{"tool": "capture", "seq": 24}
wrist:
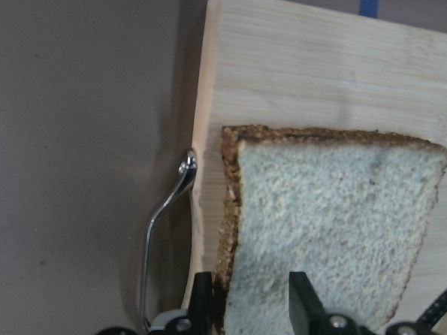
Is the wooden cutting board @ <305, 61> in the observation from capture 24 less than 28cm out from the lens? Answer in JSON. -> {"result": true}
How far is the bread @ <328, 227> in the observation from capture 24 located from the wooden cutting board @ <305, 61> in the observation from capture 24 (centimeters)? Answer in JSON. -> {"result_cm": 7.1}
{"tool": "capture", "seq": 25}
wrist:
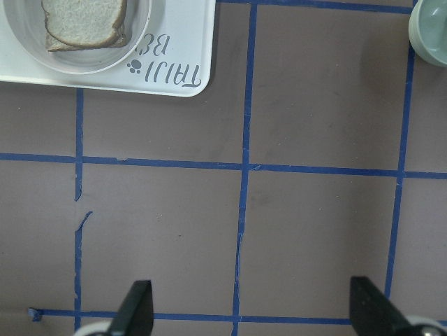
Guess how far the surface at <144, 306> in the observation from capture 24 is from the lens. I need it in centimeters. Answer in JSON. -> {"result_cm": 17.0}
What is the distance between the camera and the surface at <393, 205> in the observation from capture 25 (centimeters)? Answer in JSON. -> {"result_cm": 49.8}
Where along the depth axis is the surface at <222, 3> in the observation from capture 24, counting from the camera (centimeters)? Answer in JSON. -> {"result_cm": 12.5}
